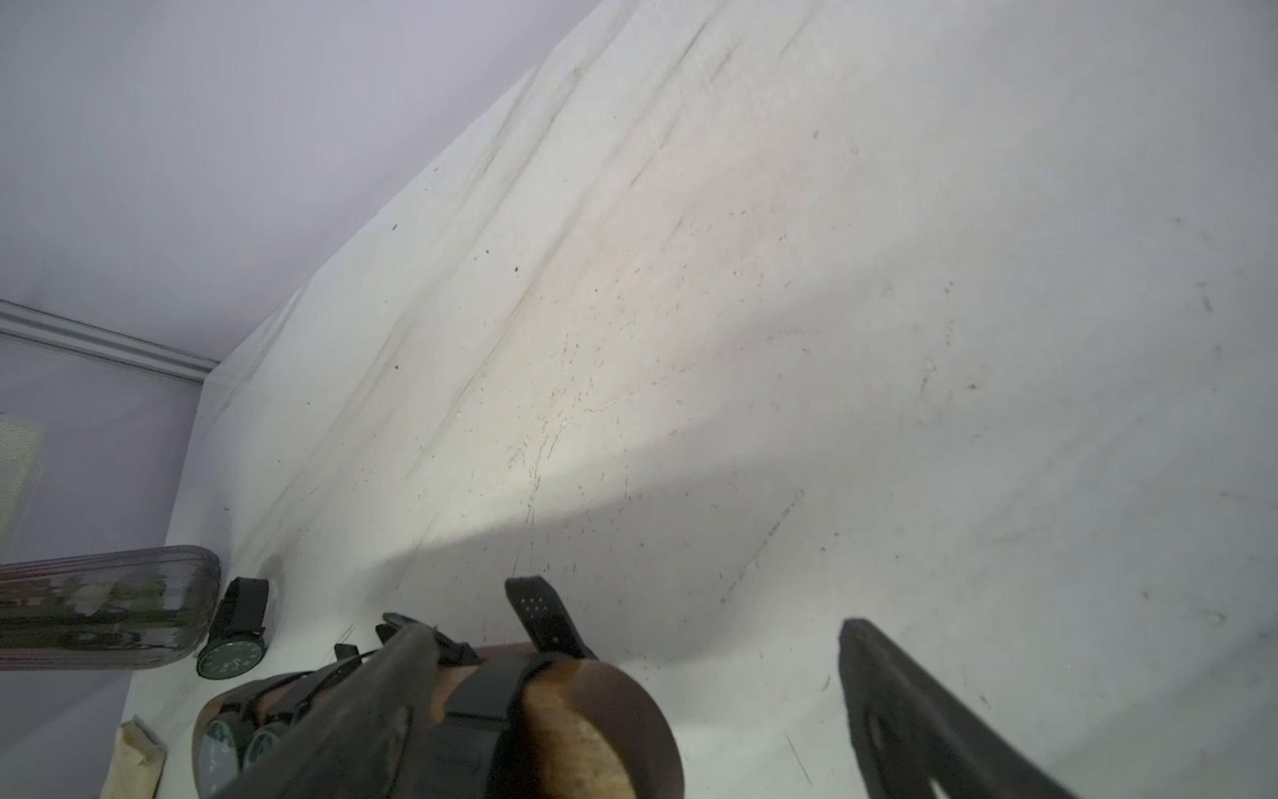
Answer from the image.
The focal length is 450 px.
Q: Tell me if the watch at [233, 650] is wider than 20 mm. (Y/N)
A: Y
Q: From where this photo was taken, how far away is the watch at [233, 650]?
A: It's 13.8 in away.
